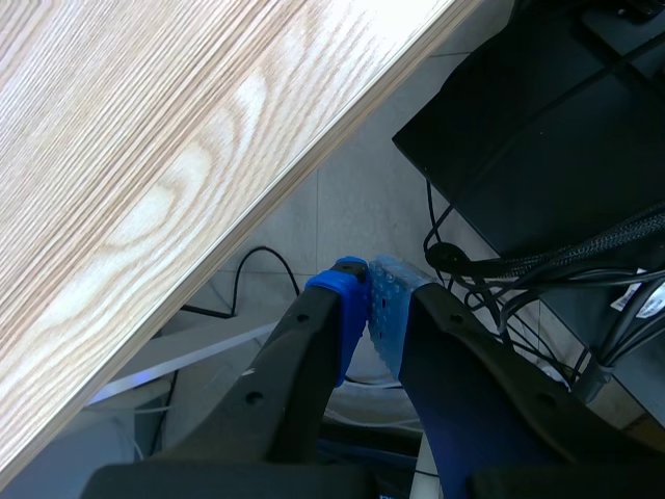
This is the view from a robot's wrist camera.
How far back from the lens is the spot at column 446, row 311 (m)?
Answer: 0.087 m
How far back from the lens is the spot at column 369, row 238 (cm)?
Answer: 93.4 cm
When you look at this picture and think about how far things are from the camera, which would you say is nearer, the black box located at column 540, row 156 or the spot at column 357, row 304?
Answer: the spot at column 357, row 304
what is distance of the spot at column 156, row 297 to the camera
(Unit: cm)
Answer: 15.3 cm
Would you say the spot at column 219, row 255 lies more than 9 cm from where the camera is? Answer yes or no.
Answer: yes
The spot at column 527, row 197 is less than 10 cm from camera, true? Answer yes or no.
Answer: no
